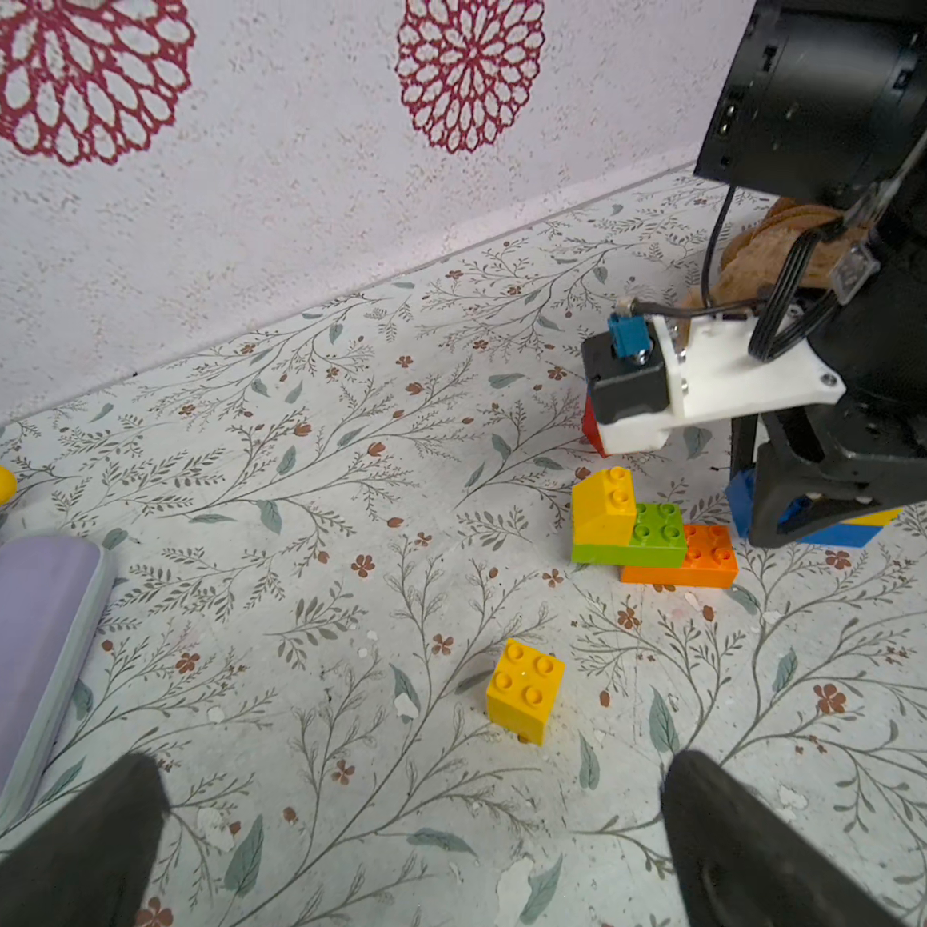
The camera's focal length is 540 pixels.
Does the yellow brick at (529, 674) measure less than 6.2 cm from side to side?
yes
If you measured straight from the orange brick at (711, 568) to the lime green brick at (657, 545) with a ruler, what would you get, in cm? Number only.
3.6
